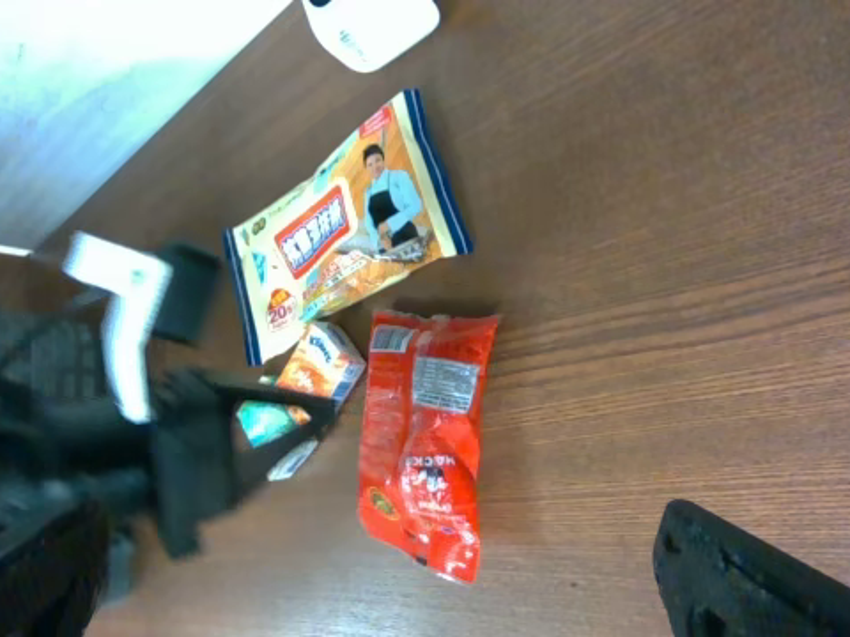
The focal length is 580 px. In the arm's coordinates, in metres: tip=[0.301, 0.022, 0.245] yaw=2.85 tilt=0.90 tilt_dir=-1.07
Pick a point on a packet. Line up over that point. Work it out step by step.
Packet: at (367, 222)
Where the gripper would land: (722, 451)
Error right in the picture ≈ -0.210 m
Error up in the picture ≈ 0.153 m
Picture right, in the arm's axes = (cos(yaw), sin(yaw)) = (cos(2.85), sin(2.85)) = (-0.958, 0.287)
Picture up, in the arm's axes = (-sin(yaw), cos(yaw)) = (-0.287, -0.958)
Move = error right × picture right + error up × picture up = -0.210 × (-0.958, 0.287) + 0.153 × (-0.287, -0.958) = (0.157, -0.207) m
New position = tip + move = (0.301, 0.022) + (0.157, -0.207) = (0.458, -0.185) m
Distance to move = √(0.157² + (-0.207)²) = 0.260 m
Lined up before the move (within 0.02 m)? 0.260 ≥ 0.02, so no
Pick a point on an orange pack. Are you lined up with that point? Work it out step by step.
Orange pack: at (429, 353)
Where the gripper would land: (722, 451)
Error right in the picture ≈ -0.153 m
Error up in the picture ≈ 0.055 m
Picture right, in the arm's axes = (cos(yaw), sin(yaw)) = (cos(2.85), sin(2.85)) = (-0.958, 0.287)
Picture up, in the arm's axes = (-sin(yaw), cos(yaw)) = (-0.287, -0.958)
Move = error right × picture right + error up × picture up = -0.153 × (-0.958, 0.287) + 0.055 × (-0.287, -0.958) = (0.131, -0.097) m
New position = tip + move = (0.301, 0.022) + (0.131, -0.097) = (0.432, -0.075) m
Distance to move = √(0.131² + (-0.097)²) = 0.163 m
Lined up (within 0.02 m)? 0.163 ≥ 0.02, so no
